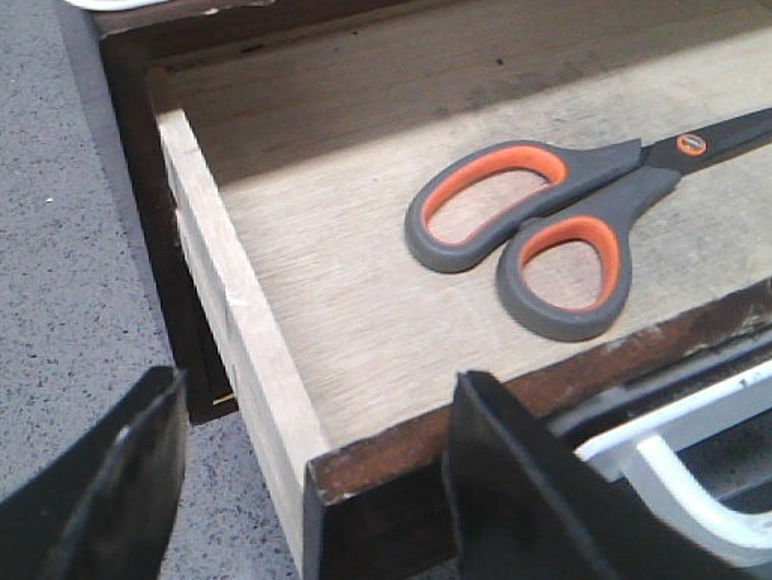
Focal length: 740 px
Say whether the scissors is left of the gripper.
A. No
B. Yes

A

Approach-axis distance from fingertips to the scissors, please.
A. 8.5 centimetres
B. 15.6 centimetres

B

